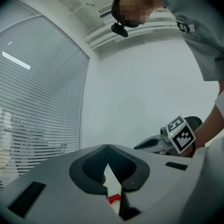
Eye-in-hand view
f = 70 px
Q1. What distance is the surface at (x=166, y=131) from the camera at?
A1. 18.3 centimeters

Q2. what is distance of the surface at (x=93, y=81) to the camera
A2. 86.9 centimeters

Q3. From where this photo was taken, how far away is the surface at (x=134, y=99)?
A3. 68.2 centimeters

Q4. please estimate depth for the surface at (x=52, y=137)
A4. 37.2 centimeters

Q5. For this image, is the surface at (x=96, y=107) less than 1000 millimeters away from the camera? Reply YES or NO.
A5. YES

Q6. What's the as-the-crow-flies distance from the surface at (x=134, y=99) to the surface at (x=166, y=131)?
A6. 53.9 centimeters

